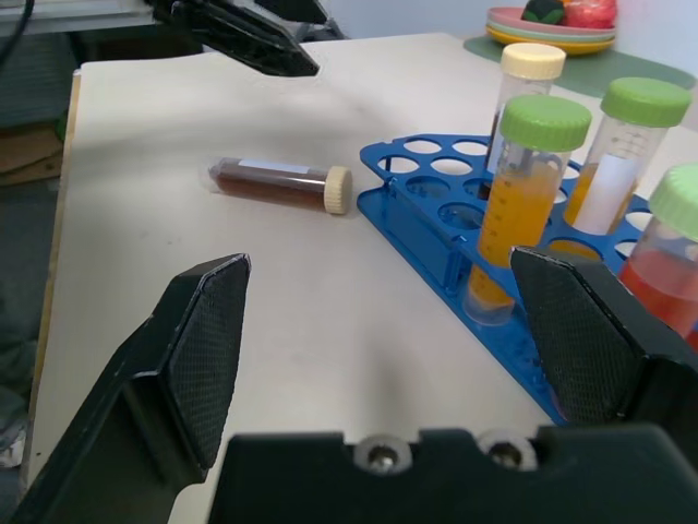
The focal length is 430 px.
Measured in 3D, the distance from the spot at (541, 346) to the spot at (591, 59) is 69 cm.
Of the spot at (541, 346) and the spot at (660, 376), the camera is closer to the spot at (660, 376).
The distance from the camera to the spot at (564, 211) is 24 cm.
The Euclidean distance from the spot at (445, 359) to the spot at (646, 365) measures 16 cm.
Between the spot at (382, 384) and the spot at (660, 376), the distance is 15 cm.
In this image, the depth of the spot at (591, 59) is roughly 62 cm.
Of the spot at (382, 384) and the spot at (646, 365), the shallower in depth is the spot at (646, 365).
